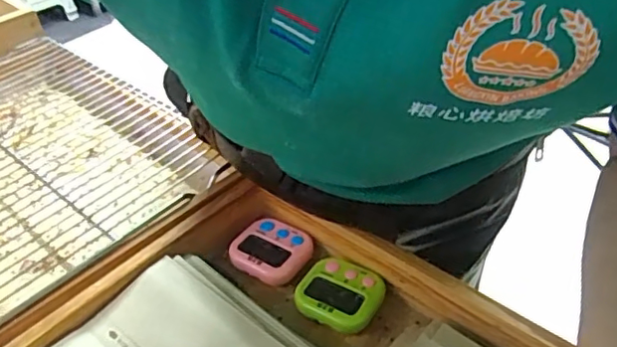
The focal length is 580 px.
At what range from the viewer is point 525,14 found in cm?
19.9

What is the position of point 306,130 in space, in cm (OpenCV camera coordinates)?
(-0.1, -2.1, 28.6)

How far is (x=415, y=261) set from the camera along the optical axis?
448mm

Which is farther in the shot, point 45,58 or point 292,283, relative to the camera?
point 45,58

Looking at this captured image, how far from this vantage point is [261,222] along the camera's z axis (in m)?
0.514

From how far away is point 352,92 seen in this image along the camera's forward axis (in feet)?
0.807

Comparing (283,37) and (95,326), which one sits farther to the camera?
(95,326)

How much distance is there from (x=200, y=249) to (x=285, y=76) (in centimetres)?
26.5

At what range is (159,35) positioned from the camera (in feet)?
0.944

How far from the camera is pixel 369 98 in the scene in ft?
0.804

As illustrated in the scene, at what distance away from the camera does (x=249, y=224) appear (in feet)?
1.674

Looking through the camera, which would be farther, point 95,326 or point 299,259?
point 299,259

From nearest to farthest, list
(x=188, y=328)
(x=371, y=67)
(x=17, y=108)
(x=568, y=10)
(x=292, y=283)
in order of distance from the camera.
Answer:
(x=568, y=10)
(x=371, y=67)
(x=188, y=328)
(x=292, y=283)
(x=17, y=108)

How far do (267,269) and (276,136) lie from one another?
7.94 inches

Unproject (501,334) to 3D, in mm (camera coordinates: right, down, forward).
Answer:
(134, 112, 402)

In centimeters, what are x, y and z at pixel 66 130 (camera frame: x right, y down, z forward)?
(-29.5, -5.2, 70.8)

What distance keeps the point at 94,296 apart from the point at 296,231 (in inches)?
6.76

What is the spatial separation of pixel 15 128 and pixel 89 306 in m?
0.351

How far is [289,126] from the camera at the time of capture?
0.945 ft

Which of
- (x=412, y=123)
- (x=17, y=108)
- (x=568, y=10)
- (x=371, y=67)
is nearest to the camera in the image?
(x=568, y=10)

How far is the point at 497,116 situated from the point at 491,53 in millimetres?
48

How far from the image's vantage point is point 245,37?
0.246m

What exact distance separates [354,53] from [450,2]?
0.046 m
